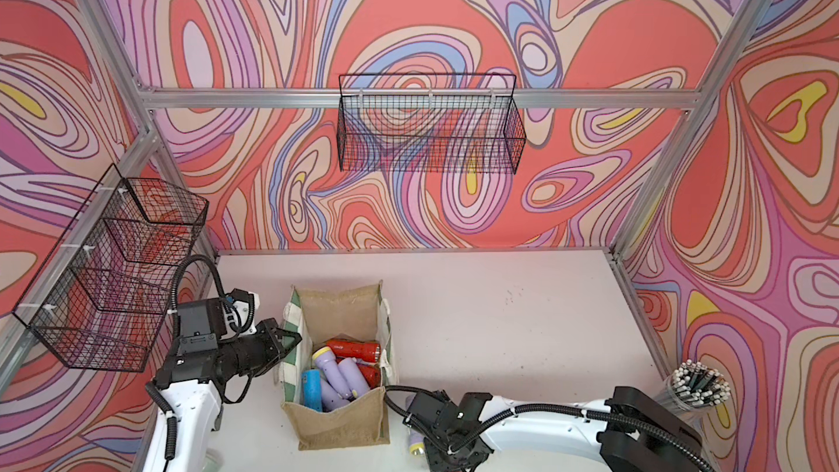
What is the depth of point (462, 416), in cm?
63.2
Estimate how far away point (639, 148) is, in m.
1.022
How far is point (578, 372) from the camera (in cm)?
98.6
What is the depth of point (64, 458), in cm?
72.1
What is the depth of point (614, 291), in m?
1.151
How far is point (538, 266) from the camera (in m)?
1.245
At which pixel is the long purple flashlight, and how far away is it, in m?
(346, 372), 0.886 m
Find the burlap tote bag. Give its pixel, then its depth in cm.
(337, 381), 89.7 cm
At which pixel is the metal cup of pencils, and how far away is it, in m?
(694, 383), 0.801 m
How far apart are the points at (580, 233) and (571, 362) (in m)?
0.425
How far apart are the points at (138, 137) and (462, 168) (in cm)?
74.0
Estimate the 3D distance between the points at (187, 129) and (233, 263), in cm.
40.1
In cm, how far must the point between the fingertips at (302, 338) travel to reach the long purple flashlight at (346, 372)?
14.2
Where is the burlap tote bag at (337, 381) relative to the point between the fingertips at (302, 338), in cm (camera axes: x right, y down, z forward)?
5.1, 10.1, 10.2
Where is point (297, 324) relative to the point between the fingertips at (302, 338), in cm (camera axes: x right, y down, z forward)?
-1.4, -2.6, 2.1
